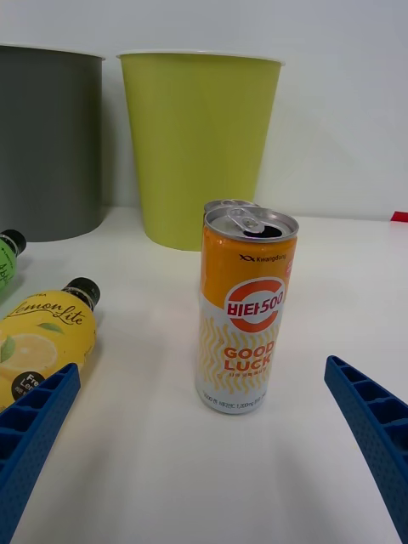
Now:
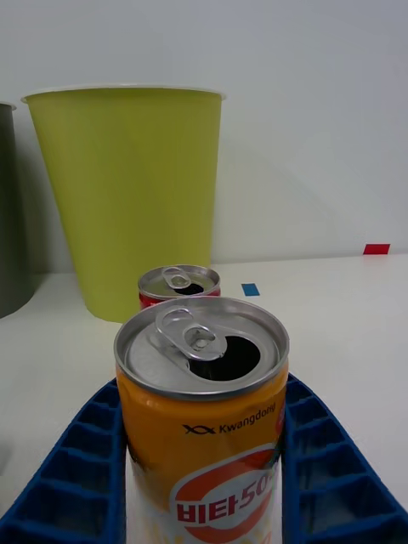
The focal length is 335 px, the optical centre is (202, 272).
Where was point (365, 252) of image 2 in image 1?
[392, 219]
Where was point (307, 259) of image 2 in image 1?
[338, 219]
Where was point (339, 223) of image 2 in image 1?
[373, 189]
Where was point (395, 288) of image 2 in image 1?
out of view
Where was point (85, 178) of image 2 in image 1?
[162, 126]
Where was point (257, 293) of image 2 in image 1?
hidden
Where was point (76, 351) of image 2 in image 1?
[141, 263]
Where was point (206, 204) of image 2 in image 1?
[256, 157]
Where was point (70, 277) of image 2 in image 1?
[130, 211]
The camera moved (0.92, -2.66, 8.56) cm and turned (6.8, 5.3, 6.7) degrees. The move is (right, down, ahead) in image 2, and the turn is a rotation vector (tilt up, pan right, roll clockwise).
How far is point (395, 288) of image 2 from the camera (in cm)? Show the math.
In image 1: out of view, so can't triangulate
Estimated depth: about 43.5 cm
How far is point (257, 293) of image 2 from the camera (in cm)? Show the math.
In image 1: hidden, so can't triangulate
Estimated depth: about 42.9 cm
